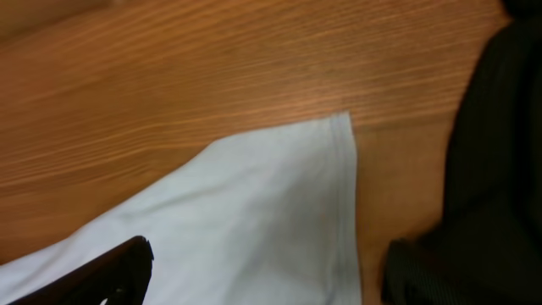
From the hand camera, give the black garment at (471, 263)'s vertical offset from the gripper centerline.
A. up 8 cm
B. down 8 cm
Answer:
B
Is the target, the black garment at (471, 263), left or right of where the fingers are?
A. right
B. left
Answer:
A
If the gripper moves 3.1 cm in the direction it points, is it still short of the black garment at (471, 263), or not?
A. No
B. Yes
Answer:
B
